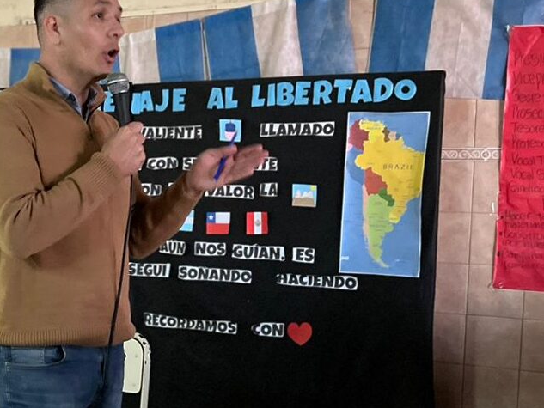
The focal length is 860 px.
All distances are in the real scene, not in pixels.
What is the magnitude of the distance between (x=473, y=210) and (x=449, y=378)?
662 millimetres

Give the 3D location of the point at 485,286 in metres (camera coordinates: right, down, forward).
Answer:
(0.80, 0.31, 3.39)

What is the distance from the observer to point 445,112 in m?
3.39

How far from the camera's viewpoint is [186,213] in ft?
7.06

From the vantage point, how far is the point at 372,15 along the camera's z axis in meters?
3.43

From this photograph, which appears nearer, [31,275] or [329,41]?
[31,275]

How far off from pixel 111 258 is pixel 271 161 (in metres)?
1.66

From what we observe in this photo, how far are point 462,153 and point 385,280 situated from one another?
56 cm

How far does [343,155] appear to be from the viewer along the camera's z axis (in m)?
3.39

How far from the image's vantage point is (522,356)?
11.0ft

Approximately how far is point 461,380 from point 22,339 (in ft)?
6.92

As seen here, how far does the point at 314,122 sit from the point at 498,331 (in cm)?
105

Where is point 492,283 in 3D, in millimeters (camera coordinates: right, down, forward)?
(823, 299, 3374)

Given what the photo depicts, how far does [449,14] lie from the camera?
335 cm

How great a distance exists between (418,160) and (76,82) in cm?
167

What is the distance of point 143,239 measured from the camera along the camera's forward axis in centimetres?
216

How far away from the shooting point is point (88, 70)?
6.26 ft

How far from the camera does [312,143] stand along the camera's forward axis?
3433 millimetres

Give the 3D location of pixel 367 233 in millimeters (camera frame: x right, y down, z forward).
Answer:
(357, 112, 3347)

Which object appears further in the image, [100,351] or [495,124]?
[495,124]
